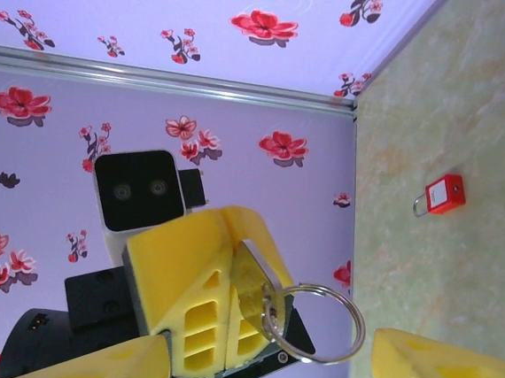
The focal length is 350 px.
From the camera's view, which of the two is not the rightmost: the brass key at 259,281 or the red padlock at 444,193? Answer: the brass key
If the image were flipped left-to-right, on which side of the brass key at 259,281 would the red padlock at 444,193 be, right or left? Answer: left
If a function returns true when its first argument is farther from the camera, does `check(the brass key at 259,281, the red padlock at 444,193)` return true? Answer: no
